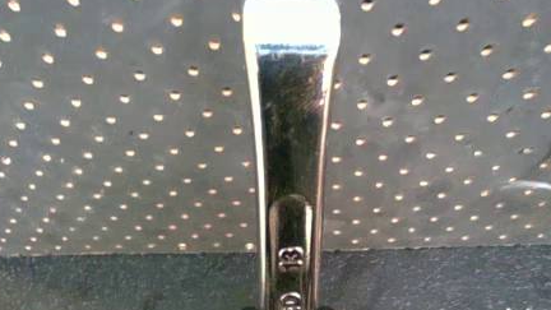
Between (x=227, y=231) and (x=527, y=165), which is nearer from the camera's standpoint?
(x=527, y=165)

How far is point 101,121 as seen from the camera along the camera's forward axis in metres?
0.221

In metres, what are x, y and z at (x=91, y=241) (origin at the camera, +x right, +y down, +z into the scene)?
(-0.144, 0.068, 0.318)

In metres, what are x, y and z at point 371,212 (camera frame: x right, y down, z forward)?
(0.064, 0.038, 0.270)

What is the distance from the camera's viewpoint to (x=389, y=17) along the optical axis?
6.69 inches

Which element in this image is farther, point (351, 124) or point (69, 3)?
point (351, 124)

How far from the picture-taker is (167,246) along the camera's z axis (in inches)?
12.50

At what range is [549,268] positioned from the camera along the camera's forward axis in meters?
0.283

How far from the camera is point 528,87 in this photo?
19.2 centimetres

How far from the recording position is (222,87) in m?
0.200

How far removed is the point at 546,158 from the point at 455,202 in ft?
0.183

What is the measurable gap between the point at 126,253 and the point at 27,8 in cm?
21.0

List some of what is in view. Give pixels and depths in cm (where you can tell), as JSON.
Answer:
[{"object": "chrome wrench", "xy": [288, 155]}, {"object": "pegboard", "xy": [69, 103], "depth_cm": 21.3}]

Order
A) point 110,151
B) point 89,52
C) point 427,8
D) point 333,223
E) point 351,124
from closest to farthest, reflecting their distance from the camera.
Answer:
point 427,8 → point 89,52 → point 351,124 → point 110,151 → point 333,223

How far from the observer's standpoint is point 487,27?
171 millimetres

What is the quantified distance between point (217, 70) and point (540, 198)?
210mm

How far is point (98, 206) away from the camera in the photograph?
0.920ft

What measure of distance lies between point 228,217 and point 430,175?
13.4cm
